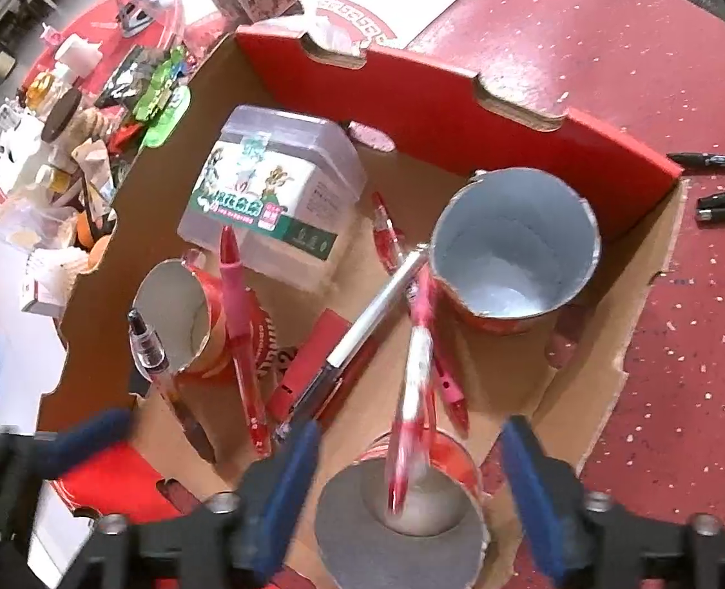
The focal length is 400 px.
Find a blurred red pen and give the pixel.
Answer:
(413, 400)

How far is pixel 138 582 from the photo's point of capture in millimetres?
59

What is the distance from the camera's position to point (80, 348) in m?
0.202

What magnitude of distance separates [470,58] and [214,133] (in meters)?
0.181

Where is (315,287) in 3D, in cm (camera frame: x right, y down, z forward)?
(-2.8, -0.4, 23.1)

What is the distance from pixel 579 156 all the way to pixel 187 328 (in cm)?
24.9

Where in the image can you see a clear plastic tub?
(270, 202)

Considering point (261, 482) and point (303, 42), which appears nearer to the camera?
point (261, 482)

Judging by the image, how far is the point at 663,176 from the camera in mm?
131

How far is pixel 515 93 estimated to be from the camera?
0.720 feet

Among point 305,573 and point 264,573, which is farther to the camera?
point 305,573

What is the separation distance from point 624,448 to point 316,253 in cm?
20.2

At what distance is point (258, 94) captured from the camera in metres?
0.255

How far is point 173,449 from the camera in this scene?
244 millimetres

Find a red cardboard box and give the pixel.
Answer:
(517, 140)

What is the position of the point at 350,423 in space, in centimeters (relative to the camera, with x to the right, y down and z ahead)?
(-0.8, 7.2, 21.3)

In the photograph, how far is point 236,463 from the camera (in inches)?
8.90

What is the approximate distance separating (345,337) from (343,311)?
0.88 inches

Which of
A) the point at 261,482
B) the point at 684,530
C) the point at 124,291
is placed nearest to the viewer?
the point at 684,530

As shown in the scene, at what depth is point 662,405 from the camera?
0.532ft
